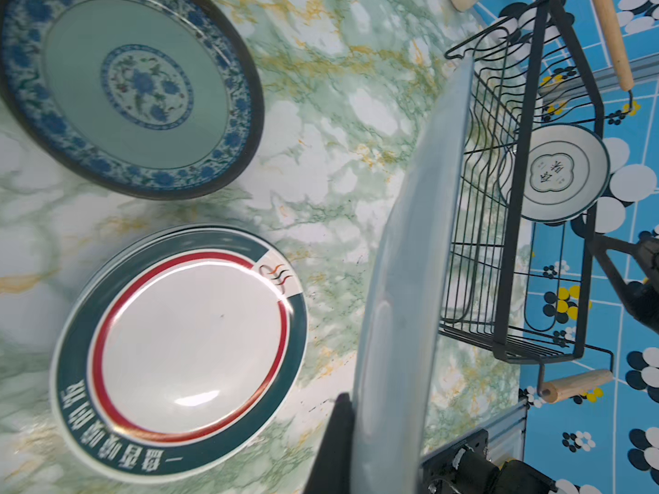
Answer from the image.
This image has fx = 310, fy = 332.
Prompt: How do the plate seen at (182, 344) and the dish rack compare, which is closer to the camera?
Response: the plate

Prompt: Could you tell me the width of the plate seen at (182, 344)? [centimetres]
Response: around 18 centimetres

